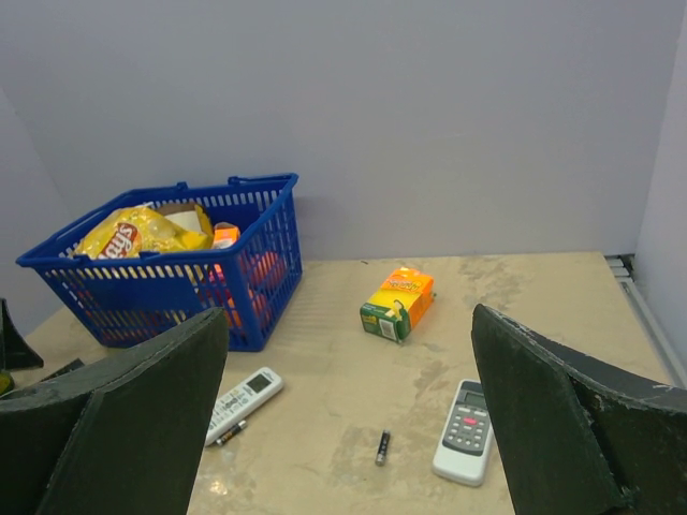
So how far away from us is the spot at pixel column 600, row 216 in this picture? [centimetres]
approximately 72.7 centimetres
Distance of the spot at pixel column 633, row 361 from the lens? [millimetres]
approximately 539 millimetres
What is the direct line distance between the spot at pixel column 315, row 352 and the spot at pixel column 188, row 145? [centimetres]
approximately 48.0 centimetres
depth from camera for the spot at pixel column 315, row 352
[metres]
approximately 0.658 metres
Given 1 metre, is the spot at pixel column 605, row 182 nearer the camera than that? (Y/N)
Y
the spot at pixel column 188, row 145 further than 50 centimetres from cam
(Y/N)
Y
